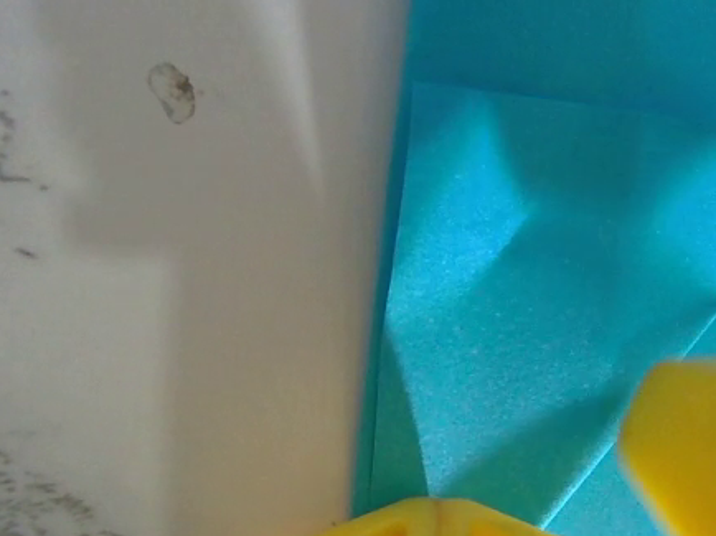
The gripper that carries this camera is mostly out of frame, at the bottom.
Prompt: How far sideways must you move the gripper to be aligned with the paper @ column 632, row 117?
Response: right by 0.027 m

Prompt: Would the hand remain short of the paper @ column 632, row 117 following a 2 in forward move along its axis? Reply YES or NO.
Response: NO

